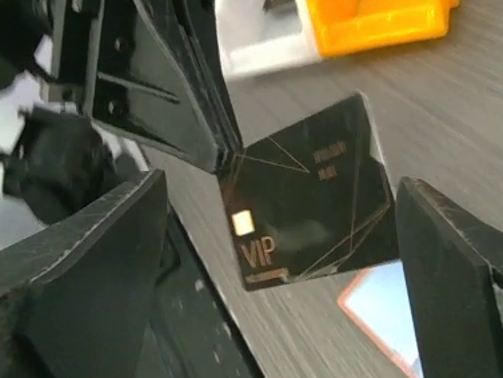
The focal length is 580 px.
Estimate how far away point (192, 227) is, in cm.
54.1
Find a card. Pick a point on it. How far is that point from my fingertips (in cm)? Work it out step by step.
Where the fingertips would meet: pixel (275, 185), depth ≈ 14.9 cm
Card: pixel (306, 187), depth ≈ 19.3 cm
Ahead = object depth - fingertip depth = 19.3 - 14.9 = 4.4 cm
Right of the fingertips ≈ 0.9 cm
Down from the fingertips ≈ 0.6 cm
Total distance = √(ahead² + right² + down²) = √(4.4² + 0.9² + 0.6²) = 4.5 cm
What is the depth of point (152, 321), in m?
0.50
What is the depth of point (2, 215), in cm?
74.7
